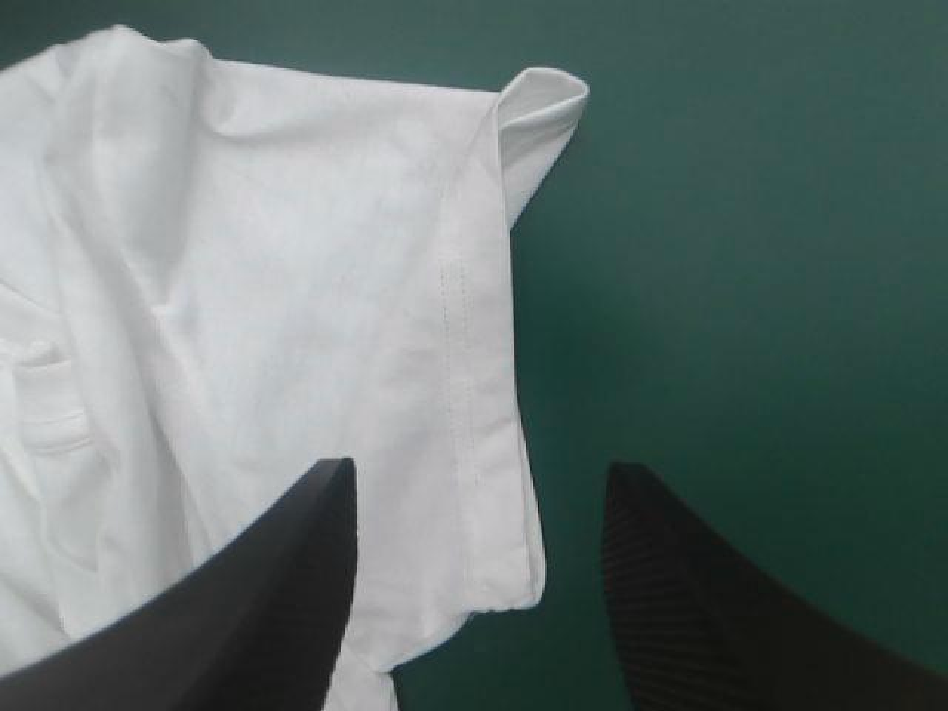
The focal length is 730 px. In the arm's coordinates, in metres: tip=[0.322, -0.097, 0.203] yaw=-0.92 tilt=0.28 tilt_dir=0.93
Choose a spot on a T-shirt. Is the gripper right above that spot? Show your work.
T-shirt: at (255, 258)
Going straight down, the gripper lands at: (504, 388)
Gap right in the image: about -0.083 m
Gap up in the image: about 0.040 m
Image right, in the arm's axes = (cos(yaw), sin(yaw)) = (cos(-0.92), sin(-0.92)) = (0.606, -0.796)
Image up, in the arm's axes = (-sin(yaw), cos(yaw)) = (0.796, 0.606)
Move = gap right * image right + gap up * image up = -0.083 * (0.606, -0.796) + 0.040 * (0.796, 0.606) = (-0.018, 0.090) m
New position = tip + move = (0.322, -0.097) + (-0.018, 0.090) = (0.304, -0.007) m
Distance to move = sqrt((-0.018)^2 + 0.090^2) = 0.092 m
Lined up (within 0.02 m)? 0.092 >= 0.02, so no
